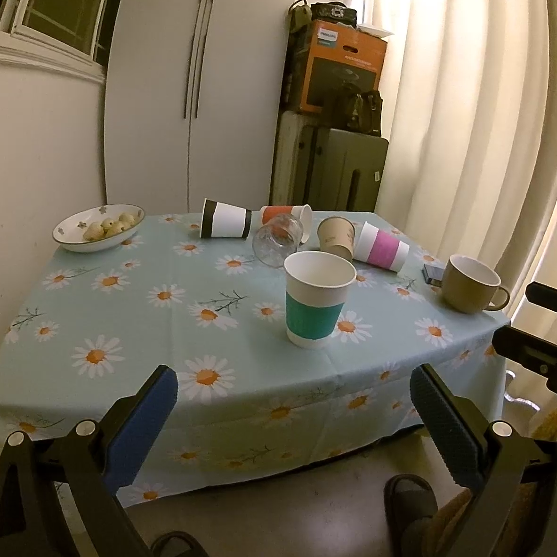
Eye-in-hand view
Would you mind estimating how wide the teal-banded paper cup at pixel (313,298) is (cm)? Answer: 6.1 centimetres.
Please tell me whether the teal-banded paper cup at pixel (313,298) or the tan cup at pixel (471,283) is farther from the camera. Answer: The tan cup.
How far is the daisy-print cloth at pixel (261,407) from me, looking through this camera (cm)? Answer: 27.8 centimetres.
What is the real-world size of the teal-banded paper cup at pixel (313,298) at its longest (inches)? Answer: 4.3 inches.
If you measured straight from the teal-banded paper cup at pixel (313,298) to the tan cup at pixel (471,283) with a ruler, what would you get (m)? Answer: 0.272 metres.
